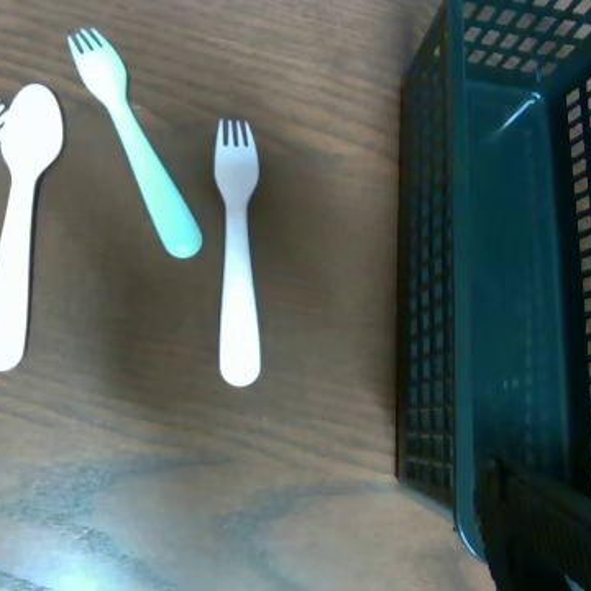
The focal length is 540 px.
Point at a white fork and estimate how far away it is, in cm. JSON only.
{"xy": [237, 163], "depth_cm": 31.5}
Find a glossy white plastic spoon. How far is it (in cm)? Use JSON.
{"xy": [32, 137], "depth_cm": 30.3}
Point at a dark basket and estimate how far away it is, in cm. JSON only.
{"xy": [565, 363], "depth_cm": 31.0}
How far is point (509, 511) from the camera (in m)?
0.084
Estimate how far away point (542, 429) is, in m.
0.301
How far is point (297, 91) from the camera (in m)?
0.336
